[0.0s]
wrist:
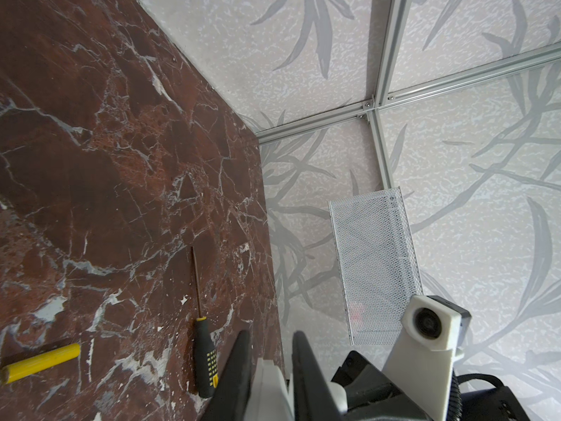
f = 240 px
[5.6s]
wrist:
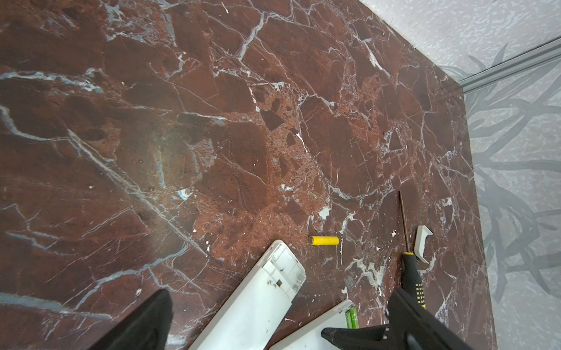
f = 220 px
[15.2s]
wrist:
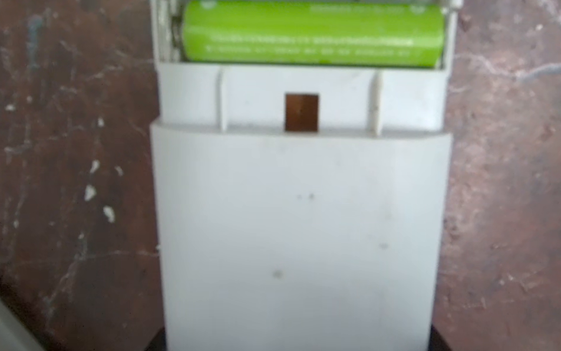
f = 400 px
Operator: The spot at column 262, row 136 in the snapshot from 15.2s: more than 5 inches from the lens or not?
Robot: no
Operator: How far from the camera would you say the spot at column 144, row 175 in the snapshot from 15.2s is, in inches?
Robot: 3.6 inches
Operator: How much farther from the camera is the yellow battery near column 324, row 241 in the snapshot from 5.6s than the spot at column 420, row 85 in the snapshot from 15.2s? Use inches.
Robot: 8.0 inches
